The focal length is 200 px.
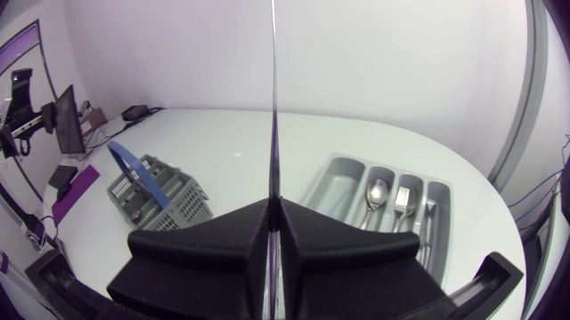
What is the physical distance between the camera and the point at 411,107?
54.8 centimetres

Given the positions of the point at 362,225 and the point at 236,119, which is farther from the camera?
the point at 236,119

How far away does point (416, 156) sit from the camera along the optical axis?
0.456 meters

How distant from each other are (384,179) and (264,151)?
1.089 ft

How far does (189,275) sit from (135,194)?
460 mm

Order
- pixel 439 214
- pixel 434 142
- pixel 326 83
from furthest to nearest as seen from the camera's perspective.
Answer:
pixel 326 83 > pixel 434 142 > pixel 439 214

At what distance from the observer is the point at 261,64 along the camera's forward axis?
682 millimetres

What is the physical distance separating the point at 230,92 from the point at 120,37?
948 mm

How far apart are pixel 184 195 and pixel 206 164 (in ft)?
0.816

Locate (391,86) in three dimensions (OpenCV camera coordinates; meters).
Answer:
(0.361, -0.200, 0.543)

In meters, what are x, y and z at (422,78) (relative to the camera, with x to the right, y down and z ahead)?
(0.448, -0.219, 0.476)

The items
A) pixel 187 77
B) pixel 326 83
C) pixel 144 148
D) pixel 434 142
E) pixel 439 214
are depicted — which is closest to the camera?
pixel 439 214

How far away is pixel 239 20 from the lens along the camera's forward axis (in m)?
0.599

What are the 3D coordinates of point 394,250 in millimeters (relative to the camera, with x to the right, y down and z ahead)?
(28, 24, 38)

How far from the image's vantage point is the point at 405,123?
590 millimetres

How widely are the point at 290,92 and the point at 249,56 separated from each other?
0.660 feet

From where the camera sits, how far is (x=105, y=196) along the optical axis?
509 mm

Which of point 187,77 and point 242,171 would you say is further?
point 187,77

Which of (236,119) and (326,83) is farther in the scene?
(236,119)

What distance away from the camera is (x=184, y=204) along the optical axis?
333mm

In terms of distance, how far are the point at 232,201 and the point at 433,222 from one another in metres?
0.440

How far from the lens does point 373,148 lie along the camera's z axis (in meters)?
0.512

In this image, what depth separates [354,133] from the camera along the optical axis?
0.579 m
